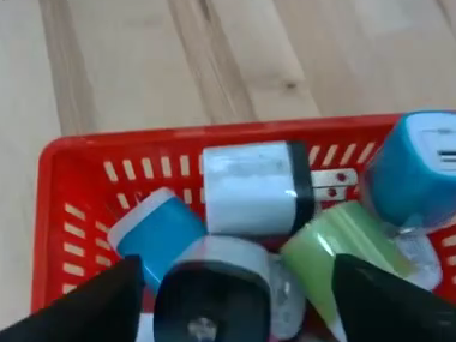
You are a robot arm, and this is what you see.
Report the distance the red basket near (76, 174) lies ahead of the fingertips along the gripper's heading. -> Roughly 1.3 inches.
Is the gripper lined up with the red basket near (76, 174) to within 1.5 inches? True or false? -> False.
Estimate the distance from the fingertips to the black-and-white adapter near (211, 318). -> Roughly 0.9 inches.
